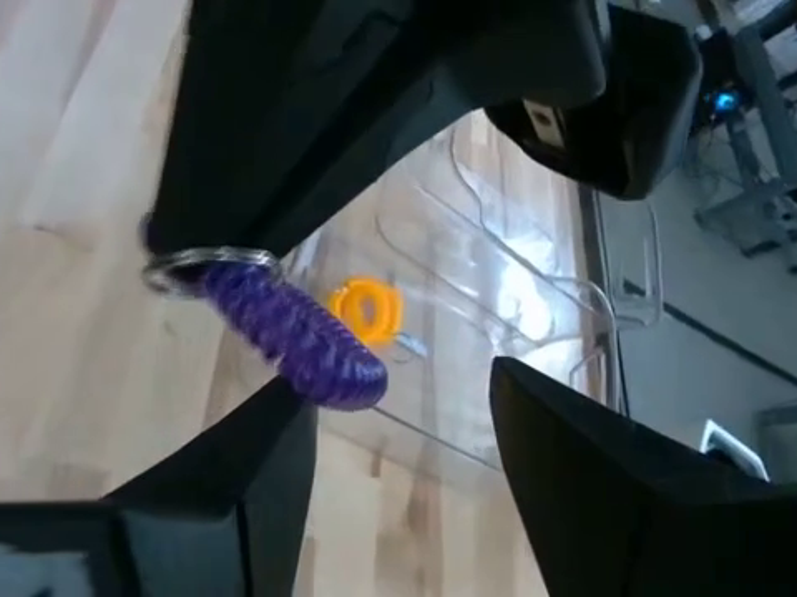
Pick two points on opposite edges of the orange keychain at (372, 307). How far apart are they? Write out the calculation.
True span ≈ 5.7 cm
Opposite edges: (345, 281), (397, 332)
Span in pixels = √((397 - 345)² + (332 - 281)²) = 73 px
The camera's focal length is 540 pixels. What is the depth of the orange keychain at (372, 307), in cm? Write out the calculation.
Depth = focal length × true span / span in pixels = 540 × 5.7 / 73 = 42.2 cm
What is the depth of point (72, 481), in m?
0.275
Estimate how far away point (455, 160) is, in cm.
55.8
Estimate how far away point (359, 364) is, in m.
0.087
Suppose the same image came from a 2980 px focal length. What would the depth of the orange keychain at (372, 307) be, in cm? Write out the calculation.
Depth = focal length × true span / span in pixels = 2980 × 5.7 / 73 = 232.7 cm
